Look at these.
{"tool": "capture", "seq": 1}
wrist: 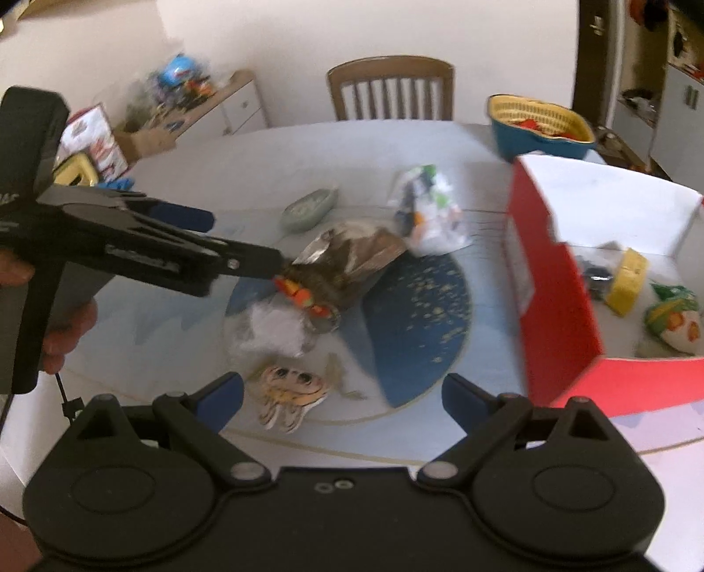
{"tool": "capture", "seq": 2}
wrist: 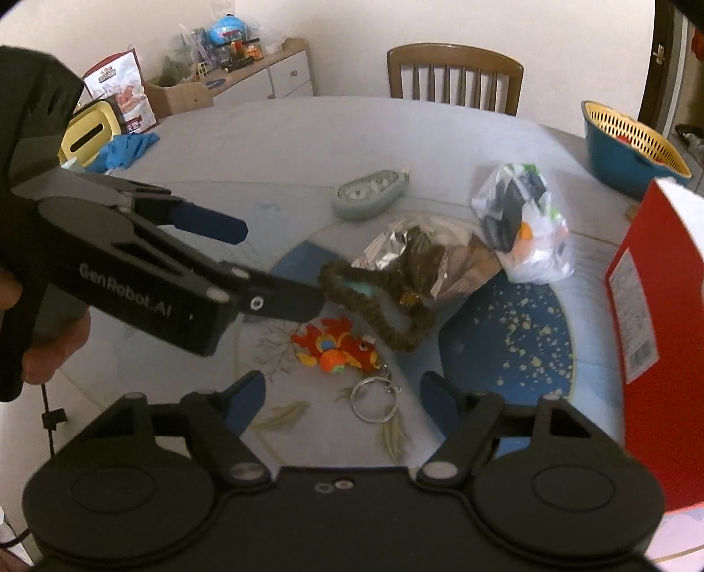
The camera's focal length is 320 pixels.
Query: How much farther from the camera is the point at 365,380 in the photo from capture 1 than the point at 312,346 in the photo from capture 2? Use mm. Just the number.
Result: 50
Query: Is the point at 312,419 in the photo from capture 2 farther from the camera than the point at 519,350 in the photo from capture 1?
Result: No.
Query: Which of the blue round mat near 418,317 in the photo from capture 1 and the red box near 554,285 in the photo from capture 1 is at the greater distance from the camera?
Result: blue round mat
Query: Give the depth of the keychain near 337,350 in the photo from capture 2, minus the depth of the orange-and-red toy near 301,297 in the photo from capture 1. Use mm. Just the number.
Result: -78
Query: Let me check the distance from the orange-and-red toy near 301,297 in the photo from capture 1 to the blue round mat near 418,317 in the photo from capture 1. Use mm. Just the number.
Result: 107
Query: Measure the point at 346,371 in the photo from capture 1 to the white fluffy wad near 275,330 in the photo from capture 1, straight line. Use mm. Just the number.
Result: 74
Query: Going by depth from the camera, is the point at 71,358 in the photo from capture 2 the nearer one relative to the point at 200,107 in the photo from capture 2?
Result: Yes.
